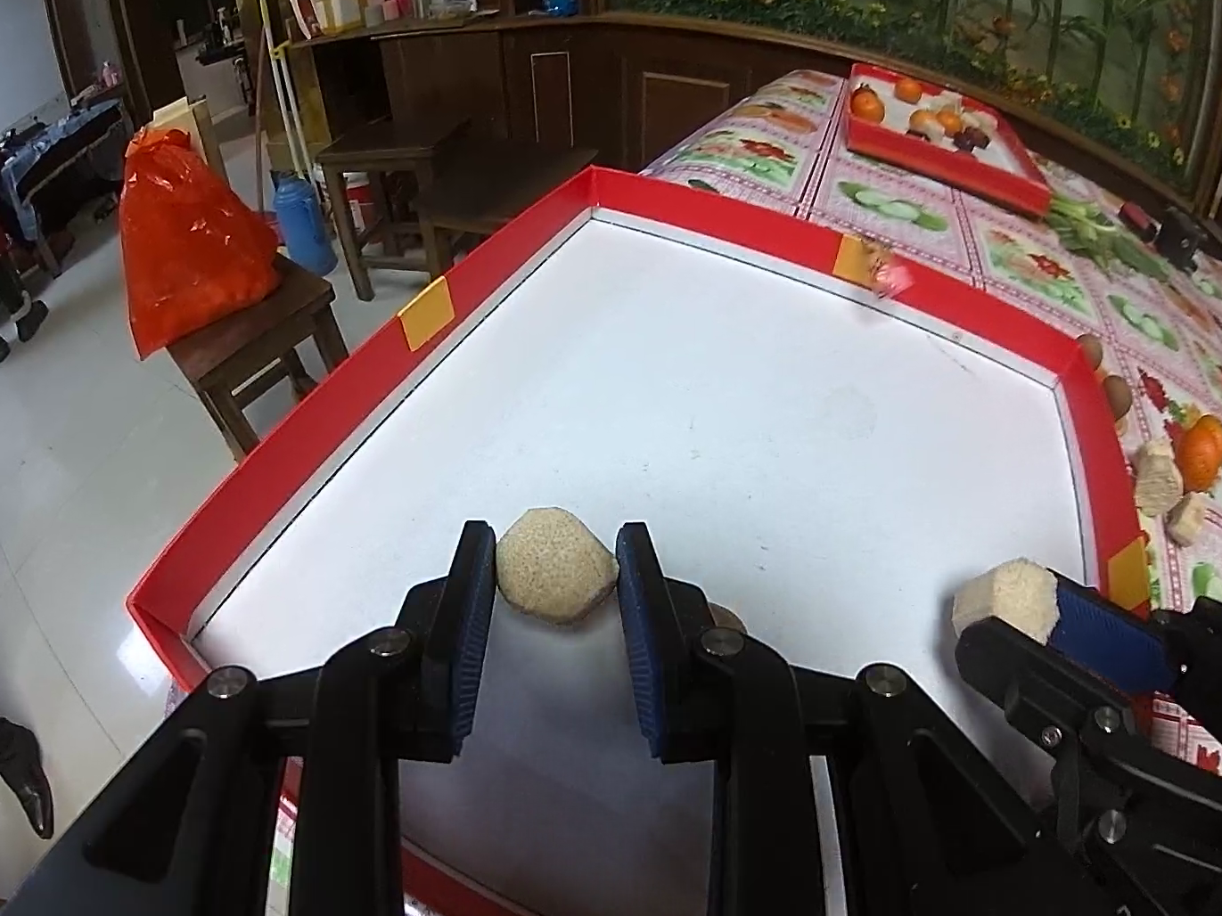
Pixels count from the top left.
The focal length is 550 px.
**Question:** Out of the beige peeled chunk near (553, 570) and the orange bag near (197, 252), which is larger in reality?
**Answer:** The orange bag

**Question:** To reach the red tray near (885, 140), does the orange bag near (197, 252) need to go left or right, judging by the image?
**Answer:** Right

**Question:** Compared to the orange bag near (197, 252), is the beige peeled chunk more to the left or to the right in this photo?
**Answer:** Right

**Question:** Which way in the image, up or down, should the robot move the beige peeled chunk to put it at the orange bag near (197, 252)?
**Answer:** Up

